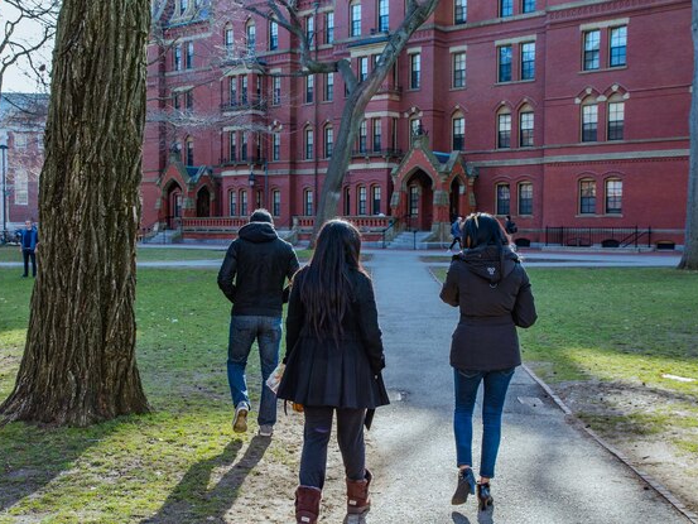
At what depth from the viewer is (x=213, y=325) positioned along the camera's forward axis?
1336 cm

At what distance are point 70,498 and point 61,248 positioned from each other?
7.47 feet

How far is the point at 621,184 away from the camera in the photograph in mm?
40008

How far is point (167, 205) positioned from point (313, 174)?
42.0ft

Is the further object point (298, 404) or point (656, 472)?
point (656, 472)

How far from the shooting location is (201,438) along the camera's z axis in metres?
6.51

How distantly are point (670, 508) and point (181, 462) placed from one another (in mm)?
3364

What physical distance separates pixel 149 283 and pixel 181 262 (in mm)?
9779

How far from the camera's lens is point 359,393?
4.64 m

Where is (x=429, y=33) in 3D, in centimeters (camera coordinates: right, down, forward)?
(470, -1328, 4653)

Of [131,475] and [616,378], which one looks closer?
[131,475]

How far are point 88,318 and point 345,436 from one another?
2813 millimetres

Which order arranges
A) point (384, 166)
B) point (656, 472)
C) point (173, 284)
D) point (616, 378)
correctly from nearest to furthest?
point (656, 472), point (616, 378), point (173, 284), point (384, 166)

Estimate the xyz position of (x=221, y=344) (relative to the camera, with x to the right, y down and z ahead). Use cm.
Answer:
(-181, 117, 1143)

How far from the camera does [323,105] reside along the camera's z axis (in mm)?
53277

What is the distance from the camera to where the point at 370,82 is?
95.3 feet

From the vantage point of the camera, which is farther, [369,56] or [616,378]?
[369,56]

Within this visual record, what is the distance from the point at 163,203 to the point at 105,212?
54.0 metres

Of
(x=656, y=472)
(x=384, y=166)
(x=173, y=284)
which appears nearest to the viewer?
(x=656, y=472)

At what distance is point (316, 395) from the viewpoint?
15.1 feet

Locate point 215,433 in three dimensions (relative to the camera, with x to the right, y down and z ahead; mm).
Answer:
(-1116, 1433, 6703)

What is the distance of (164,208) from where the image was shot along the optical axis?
59.4m

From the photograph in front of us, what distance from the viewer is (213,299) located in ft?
56.4
